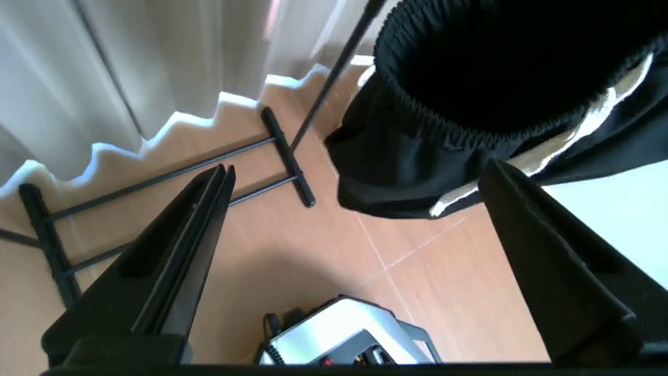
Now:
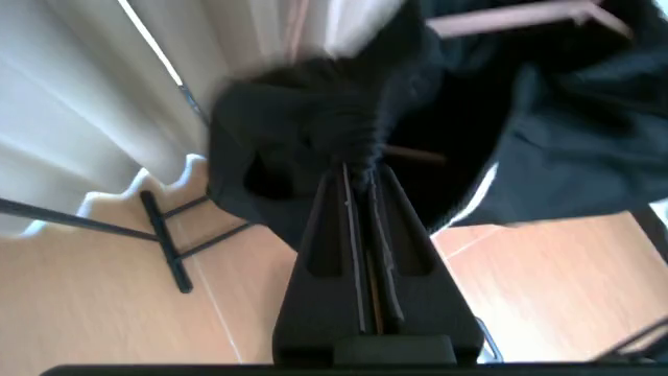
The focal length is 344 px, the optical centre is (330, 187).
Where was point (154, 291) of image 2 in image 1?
[31, 314]
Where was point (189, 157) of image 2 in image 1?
[95, 146]
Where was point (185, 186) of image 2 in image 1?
[90, 181]
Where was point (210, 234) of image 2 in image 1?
[117, 240]
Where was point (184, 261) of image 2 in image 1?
[78, 274]
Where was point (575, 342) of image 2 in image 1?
[503, 349]
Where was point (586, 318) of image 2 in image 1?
[511, 325]
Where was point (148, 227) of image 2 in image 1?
[29, 229]
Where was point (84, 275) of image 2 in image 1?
out of view
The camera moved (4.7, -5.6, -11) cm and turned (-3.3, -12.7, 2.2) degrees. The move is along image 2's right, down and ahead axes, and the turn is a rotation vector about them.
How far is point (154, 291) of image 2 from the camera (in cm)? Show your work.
Same point in image 1: (31, 314)
Lens distortion: small
With the camera's turn undone = (31, 314) rotated by (3.3, 12.7, -2.2) degrees = (152, 284)
Disparity in y = 284 - 291 = -7 px, too small to triangulate
Depth by eye ≈ 123.6 cm
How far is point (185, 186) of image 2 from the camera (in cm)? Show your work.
Same point in image 1: (90, 181)
Lens distortion: small
With the camera's turn undone = (90, 181) rotated by (3.3, 12.7, -2.2) degrees = (189, 170)
Disparity in y = 170 - 186 = -16 px
Pixels from centre = 170 - 187 = -17 px
Depth = (focal length · move down - pixels from centre · move ahead) / disparity = (344 · (-5.6) - (-17) · (-11)) / (-16) = (-1926.4 - 187) / (-16) = -2113.4 / (-16) = 132.1 cm
